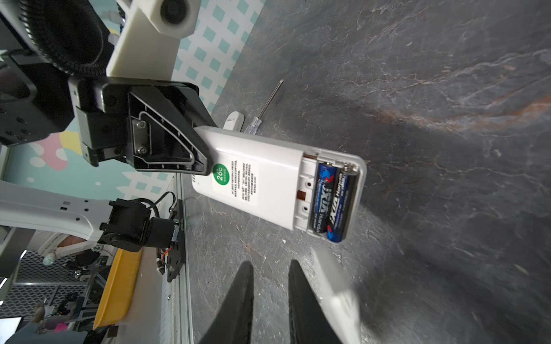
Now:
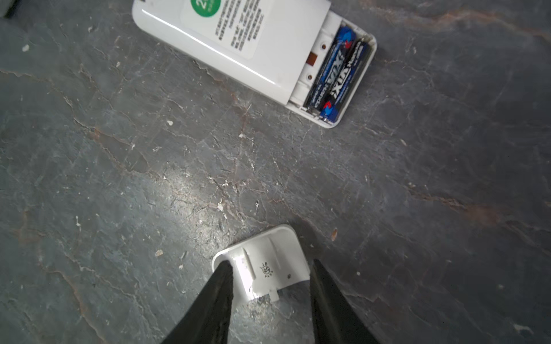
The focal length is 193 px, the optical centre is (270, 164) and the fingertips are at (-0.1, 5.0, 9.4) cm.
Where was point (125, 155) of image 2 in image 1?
[261, 264]
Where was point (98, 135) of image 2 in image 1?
[249, 249]
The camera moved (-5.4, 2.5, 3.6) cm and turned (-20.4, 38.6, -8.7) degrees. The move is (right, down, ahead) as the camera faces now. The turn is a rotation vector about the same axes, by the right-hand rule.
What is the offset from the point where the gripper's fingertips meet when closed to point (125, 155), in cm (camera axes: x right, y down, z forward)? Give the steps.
Match in image 1: (261, 264)
Lens distortion: small, but non-square pixels can throw off triangulation
Depth by eye ~ 15.0 cm
Right of the camera = (x - centre x) * depth / focal length = (125 - 270) * 15.0 / 193 = -11.3 cm
Down from the camera = (y - centre y) * depth / focal length = (155 - 164) * 15.0 / 193 = -0.7 cm
From the fingertips = (right, down, depth) - fingertips = (-11.3, -0.7, 15.0) - (-0.1, 5.0, 9.4) = (-11.2, -5.7, 5.6) cm
Between the fingers? no
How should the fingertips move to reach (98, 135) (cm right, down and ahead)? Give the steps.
Match in image 1: (249, 249)
Lens distortion: small, but non-square pixels can throw off triangulation
Depth by eye ~ 15.6 cm
Right of the camera ~ -14.0 cm
Down from the camera ~ -2.2 cm
From the fingertips = (right, down, depth) - fingertips = (-14.0, -2.2, 15.6) - (-0.1, 5.0, 9.4) = (-13.9, -7.2, 6.2) cm
Between the fingers? no
